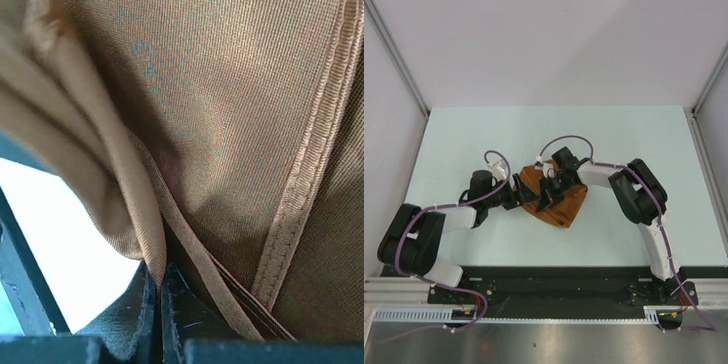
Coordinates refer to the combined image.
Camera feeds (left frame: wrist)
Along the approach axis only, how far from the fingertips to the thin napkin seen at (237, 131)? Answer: Approx. 1.2 cm
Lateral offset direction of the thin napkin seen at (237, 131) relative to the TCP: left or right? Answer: Right
